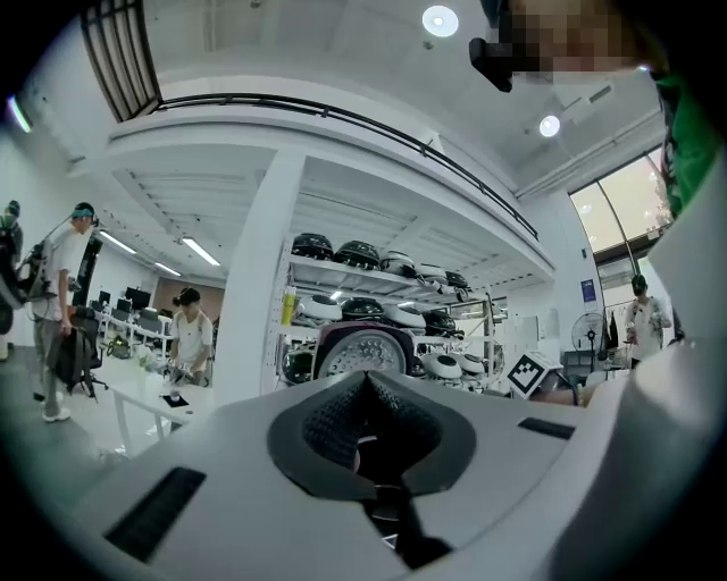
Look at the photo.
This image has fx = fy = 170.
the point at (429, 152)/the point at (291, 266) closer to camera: The point at (291, 266)
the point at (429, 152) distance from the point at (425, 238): 1.3 meters
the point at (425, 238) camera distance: 2.6 meters
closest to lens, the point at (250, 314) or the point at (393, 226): The point at (250, 314)
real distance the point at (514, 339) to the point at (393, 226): 4.2 meters
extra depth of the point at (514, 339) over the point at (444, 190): 1.9 meters
